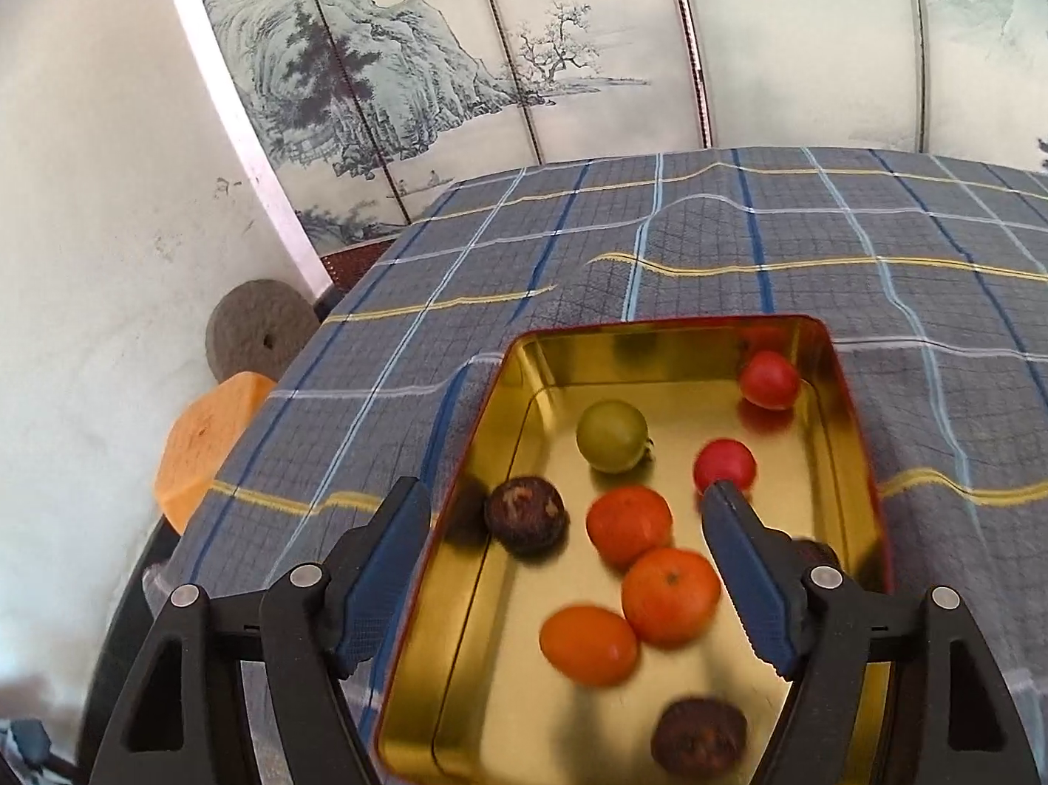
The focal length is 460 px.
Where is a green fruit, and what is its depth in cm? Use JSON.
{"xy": [613, 430], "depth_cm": 21.9}
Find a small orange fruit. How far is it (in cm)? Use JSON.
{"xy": [588, 644], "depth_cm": 14.6}
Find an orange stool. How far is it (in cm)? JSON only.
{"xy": [206, 430], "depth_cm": 65.2}
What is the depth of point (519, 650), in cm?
17.7
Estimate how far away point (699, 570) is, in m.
0.16
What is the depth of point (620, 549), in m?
0.18
